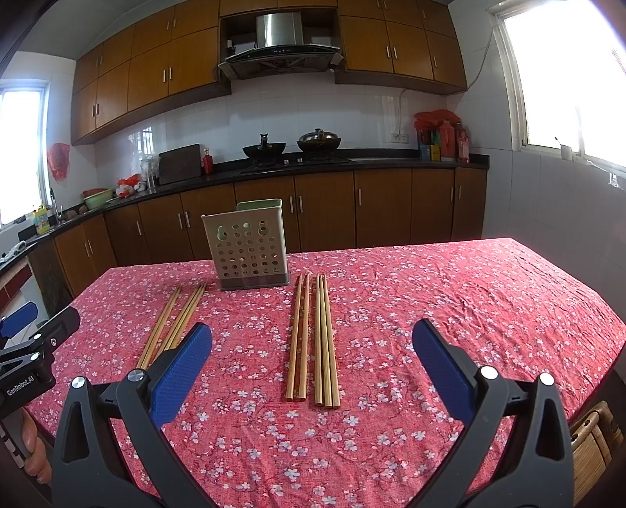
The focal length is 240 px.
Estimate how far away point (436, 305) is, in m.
0.328
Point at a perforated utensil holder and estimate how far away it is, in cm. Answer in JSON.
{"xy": [246, 238], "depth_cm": 38.0}
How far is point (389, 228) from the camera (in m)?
1.614
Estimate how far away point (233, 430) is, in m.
0.174
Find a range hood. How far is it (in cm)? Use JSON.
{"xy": [281, 52], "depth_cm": 118.2}
